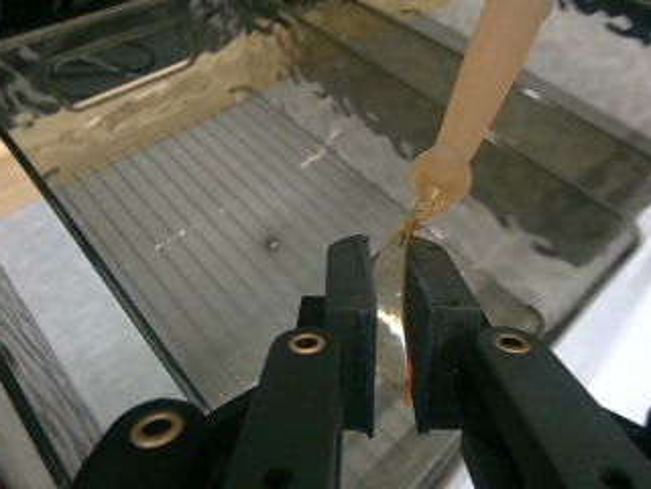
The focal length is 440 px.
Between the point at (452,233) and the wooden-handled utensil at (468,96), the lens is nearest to the wooden-handled utensil at (468,96).
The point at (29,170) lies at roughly 172mm from the camera.
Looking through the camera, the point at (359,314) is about 78mm away.
